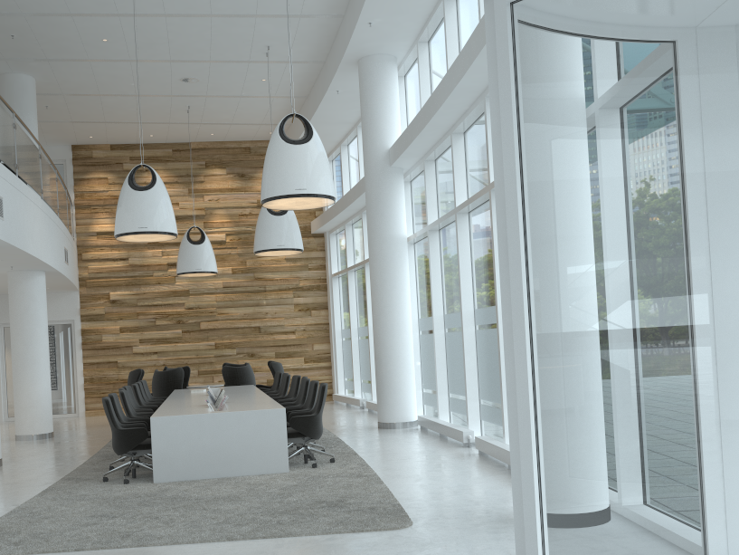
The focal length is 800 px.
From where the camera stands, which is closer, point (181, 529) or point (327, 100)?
point (181, 529)

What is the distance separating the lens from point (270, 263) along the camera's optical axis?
20.3 meters

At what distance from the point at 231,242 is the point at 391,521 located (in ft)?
48.3

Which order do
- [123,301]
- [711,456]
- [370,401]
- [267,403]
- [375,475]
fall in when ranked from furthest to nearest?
[123,301] > [370,401] > [267,403] > [375,475] > [711,456]

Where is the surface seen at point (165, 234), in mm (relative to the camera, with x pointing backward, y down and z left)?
(-11122, -602, 2831)

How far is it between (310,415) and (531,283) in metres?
5.72

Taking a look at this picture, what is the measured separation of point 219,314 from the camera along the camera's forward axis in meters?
20.0

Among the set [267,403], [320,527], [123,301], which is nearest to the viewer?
[320,527]

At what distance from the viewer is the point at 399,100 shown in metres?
13.8

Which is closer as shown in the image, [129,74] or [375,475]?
[375,475]

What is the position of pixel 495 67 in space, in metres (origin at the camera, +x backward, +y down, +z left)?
(-4.13, -1.05, -0.63)

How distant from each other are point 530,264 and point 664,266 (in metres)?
0.66

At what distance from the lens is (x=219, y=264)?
20.1 metres

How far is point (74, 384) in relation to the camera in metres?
19.4

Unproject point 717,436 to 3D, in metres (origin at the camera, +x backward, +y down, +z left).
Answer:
(-3.32, 0.66, -1.43)

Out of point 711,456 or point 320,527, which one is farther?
point 320,527

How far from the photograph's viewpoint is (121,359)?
64.0 ft

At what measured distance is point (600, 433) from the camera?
3669 mm

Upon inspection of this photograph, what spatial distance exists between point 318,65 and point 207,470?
29.9 ft

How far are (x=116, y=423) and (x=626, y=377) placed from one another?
661cm

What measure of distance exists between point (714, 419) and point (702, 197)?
36.1 inches

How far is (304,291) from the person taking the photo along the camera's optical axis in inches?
803

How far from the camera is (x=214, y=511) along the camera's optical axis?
6899 millimetres
